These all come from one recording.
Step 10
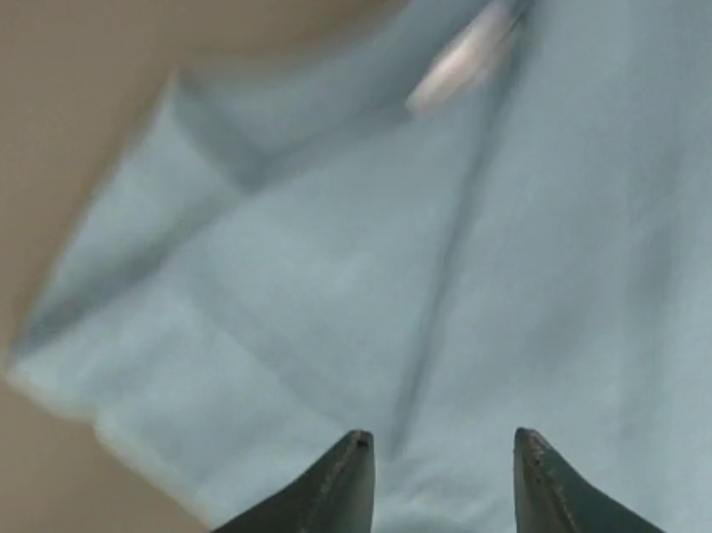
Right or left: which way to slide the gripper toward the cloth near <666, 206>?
Right.
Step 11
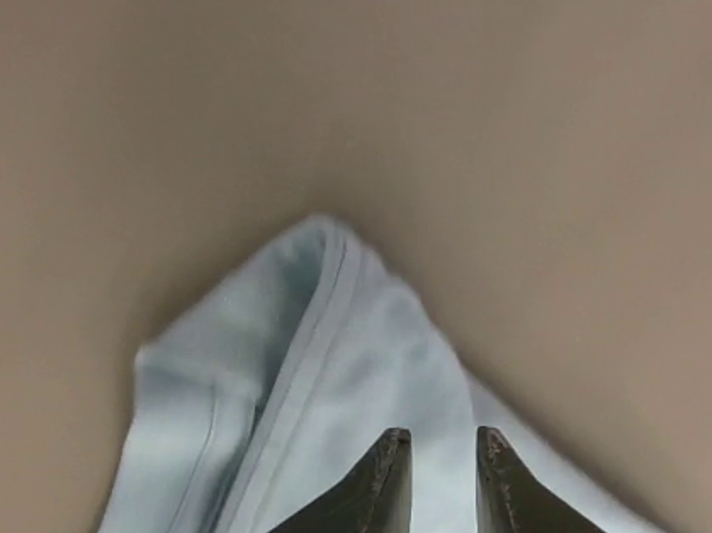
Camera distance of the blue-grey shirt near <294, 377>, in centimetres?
16.9 cm.
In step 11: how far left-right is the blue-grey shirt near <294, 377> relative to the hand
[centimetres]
Left: 3.7 cm.
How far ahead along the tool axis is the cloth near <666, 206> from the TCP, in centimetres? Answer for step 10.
10.9 cm.
